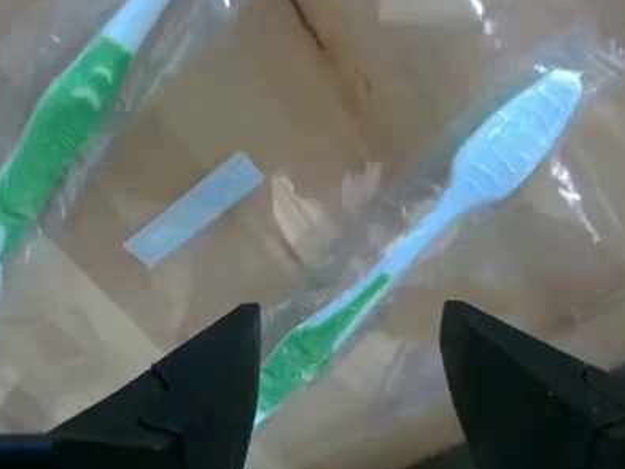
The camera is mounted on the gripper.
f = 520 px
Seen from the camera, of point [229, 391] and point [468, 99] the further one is point [468, 99].
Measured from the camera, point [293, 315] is 14.0 cm away.
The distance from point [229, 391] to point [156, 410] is 1.7 cm.
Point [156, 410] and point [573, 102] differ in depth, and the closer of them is point [156, 410].
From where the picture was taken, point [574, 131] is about 11.9 cm away.
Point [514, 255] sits 13.3 cm from the camera.
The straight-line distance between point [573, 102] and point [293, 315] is 8.5 cm.
